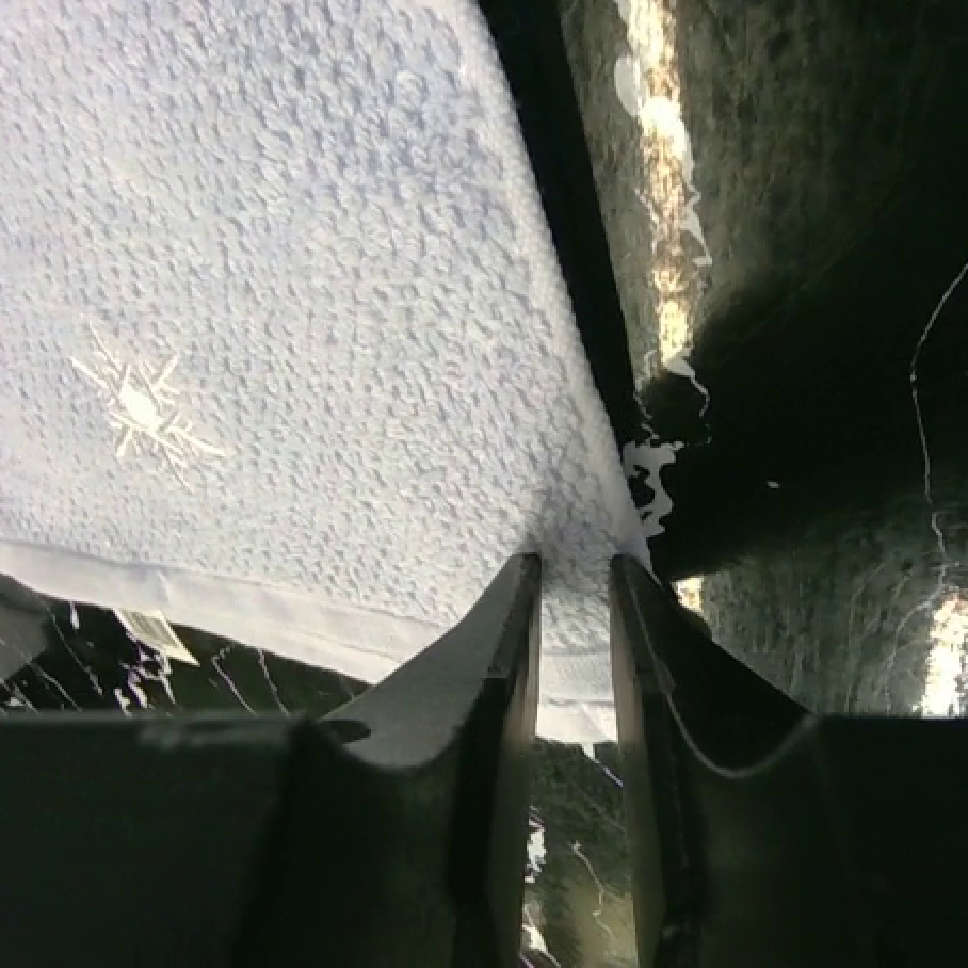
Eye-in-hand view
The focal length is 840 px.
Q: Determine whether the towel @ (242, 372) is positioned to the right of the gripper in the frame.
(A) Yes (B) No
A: (B) No
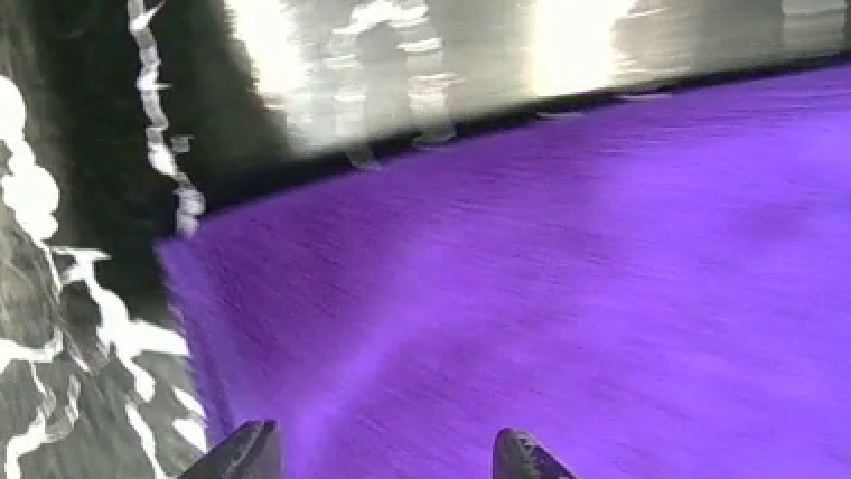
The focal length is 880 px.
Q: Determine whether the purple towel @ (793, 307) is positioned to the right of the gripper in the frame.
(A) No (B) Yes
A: (B) Yes
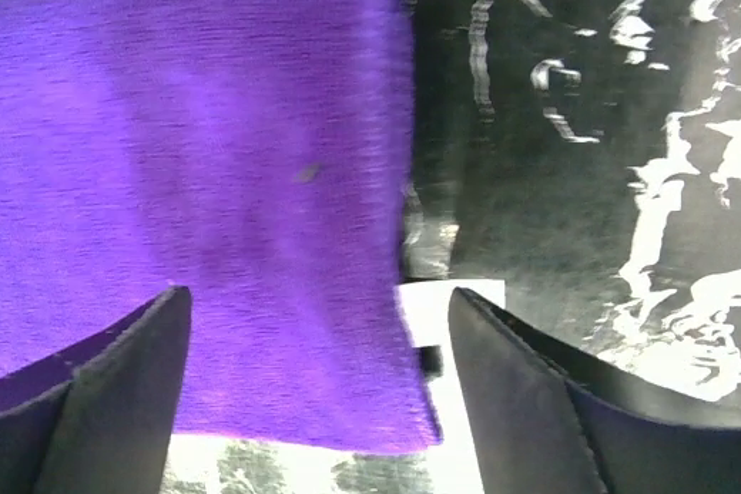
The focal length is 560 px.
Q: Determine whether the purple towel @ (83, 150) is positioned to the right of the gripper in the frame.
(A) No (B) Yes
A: (A) No
